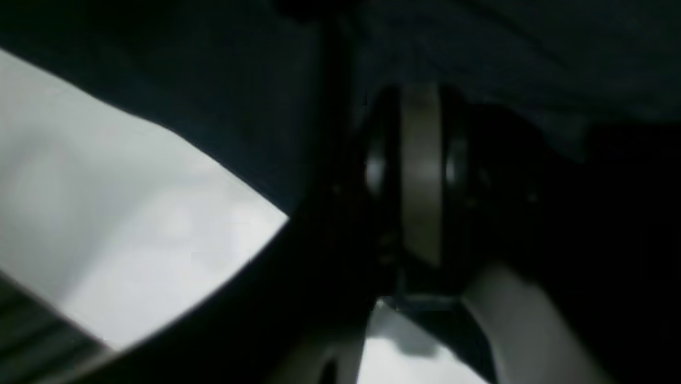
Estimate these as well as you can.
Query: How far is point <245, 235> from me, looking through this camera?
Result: around 22.3 centimetres
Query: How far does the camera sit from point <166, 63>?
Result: around 21.6 centimetres
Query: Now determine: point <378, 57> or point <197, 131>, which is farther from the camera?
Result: point <197, 131>
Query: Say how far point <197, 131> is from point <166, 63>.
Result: around 3.0 centimetres
